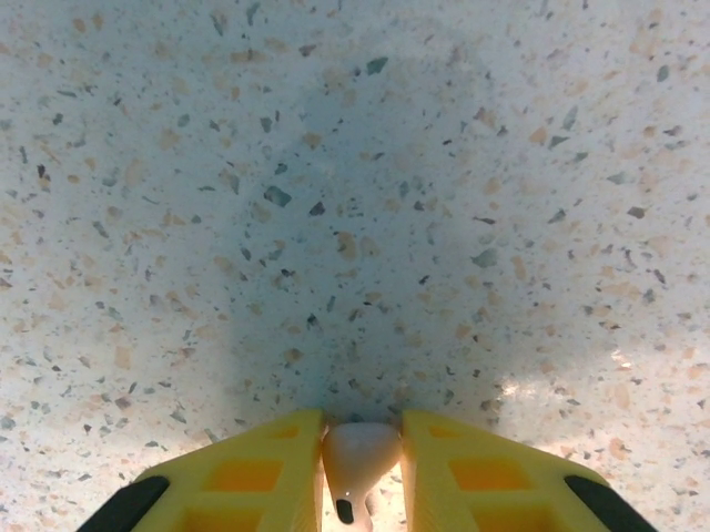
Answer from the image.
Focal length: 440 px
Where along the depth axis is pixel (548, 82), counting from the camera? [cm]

Approximately 7.1 cm

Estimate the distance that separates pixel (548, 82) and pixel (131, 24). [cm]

Approximately 7.1 cm

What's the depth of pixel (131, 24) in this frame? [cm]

Approximately 7.2 cm

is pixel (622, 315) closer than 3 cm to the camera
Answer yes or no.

No

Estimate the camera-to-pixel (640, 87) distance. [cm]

Approximately 7.1 cm

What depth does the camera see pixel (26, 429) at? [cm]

Approximately 9.9 cm

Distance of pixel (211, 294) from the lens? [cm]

Approximately 8.6 cm

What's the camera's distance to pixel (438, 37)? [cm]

Approximately 7.0 cm

